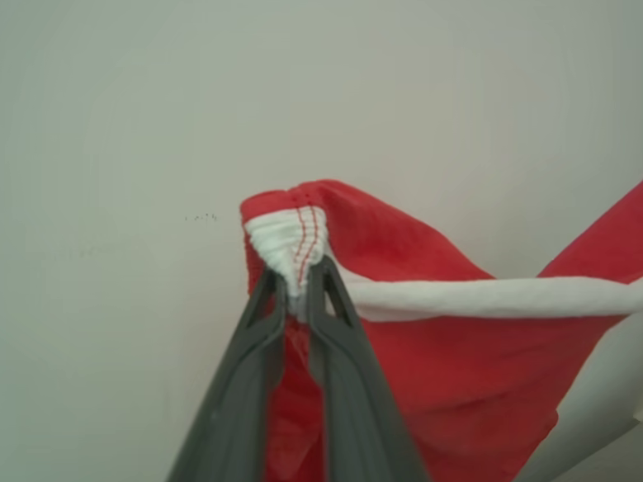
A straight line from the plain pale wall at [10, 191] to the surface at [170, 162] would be 3.0 inches long.
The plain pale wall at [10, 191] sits 6.9 inches from the camera.
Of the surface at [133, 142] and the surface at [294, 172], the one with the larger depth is the surface at [294, 172].
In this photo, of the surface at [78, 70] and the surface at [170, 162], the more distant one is the surface at [170, 162].
